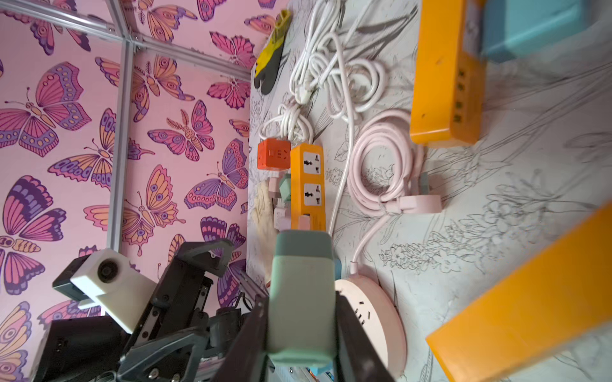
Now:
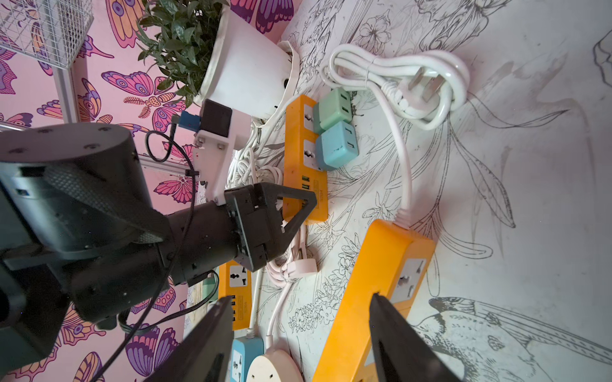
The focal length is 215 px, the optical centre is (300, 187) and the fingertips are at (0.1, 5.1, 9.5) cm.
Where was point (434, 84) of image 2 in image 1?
out of view
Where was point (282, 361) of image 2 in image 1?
[373, 290]
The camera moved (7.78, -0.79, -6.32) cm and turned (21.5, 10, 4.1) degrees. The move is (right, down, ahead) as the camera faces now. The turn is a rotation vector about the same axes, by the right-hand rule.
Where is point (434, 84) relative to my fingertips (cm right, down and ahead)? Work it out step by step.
In image 1: out of view, so can't triangulate
Depth ≈ 16.5 cm
Right of the camera ≈ 10.3 cm
Down from the camera ≈ -7.4 cm
Offset = (right, down, depth) - fingertips = (10.3, -7.4, 16.5) - (0.1, 5.1, 9.5) = (10.2, -12.5, 7.0) cm
Between the fingers? no
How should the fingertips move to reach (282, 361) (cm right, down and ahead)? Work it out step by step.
In image 1: (373, 290)
Lens distortion: small
Without the rotation = (373, 290) rotated by (-21.5, -10, -4.1) degrees = (360, 401)
Parallax in x = 360 - 282 = 78 px
Pixels from centre = 360 - 300 = 60 px
Depth = (focal length × move right - pixels from centre × move ahead) / parallax = (215 × 7.78 - 60 × (-6.32)) / 78 = (1672.7 - (-379.2)) / 78 = 2051.9 / 78 = 26.3 cm
Right of the camera ≈ -2.1 cm
Down from the camera ≈ 19.9 cm
Offset = (right, down, depth) - fingertips = (-2.1, 19.9, 26.3) - (0.1, 5.1, 9.5) = (-2.2, 14.8, 16.8) cm
Between the fingers? no
